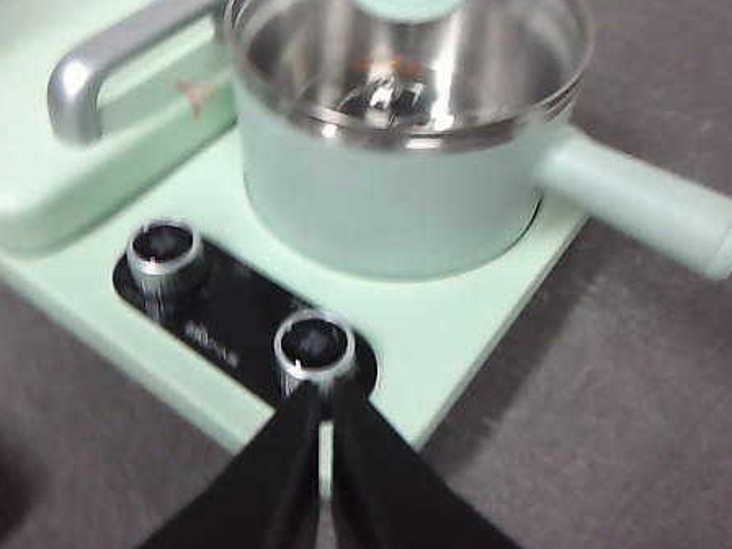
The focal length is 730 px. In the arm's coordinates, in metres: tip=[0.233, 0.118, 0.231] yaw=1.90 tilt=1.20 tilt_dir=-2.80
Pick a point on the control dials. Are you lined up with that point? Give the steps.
Control dials: at (314, 345)
Where the gripper would land, going straight down: below the image
Offset right in the image ~ -0.007 m
Offset up in the image ~ 0.112 m
Image right, in the arm's axes = (cos(yaw), sin(yaw)) = (cos(1.90), sin(1.90)) = (-0.323, 0.946)
Image up, in the arm's axes = (-sin(yaw), cos(yaw)) = (-0.946, -0.323)
Move = offset right * image right + offset up * image up = -0.007 * (-0.323, 0.946) + 0.112 * (-0.946, -0.323) = (-0.104, -0.043) m
New position = tip + move = (0.233, 0.118) + (-0.104, -0.043) = (0.129, 0.075) m
Length of the move = sqrt((-0.104)**2 + (-0.043)**2) = 0.113 m
Lined up (within 0.02 m)? 0.113 >= 0.02, so no
